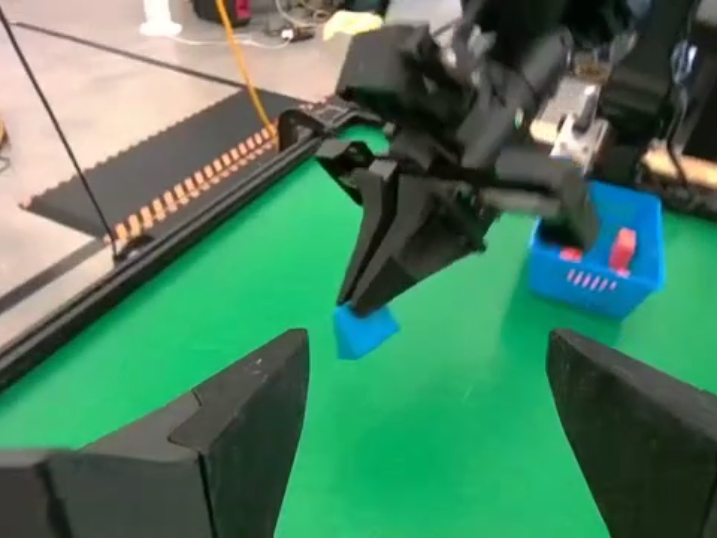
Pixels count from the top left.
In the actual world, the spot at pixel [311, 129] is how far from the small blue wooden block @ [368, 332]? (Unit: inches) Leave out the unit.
17.4
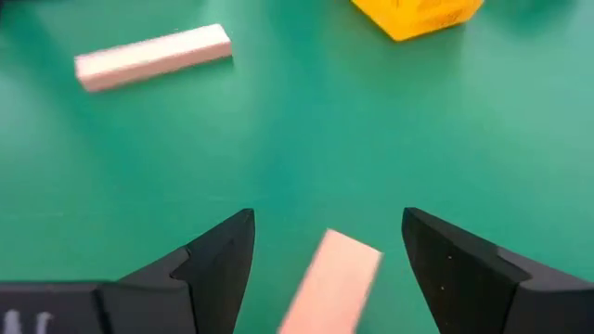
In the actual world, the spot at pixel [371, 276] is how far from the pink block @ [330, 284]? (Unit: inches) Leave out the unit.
0.9
